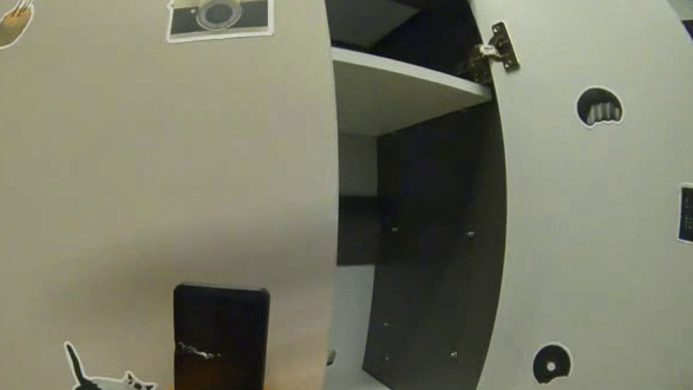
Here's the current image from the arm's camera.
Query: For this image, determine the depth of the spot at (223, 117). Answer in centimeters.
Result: 15.4 cm
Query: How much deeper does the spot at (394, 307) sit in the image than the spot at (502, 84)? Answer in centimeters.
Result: 8.5 cm
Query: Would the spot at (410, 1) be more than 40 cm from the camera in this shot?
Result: no
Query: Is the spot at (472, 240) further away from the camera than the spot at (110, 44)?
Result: yes
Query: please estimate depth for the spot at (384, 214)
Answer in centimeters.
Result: 27.3 cm
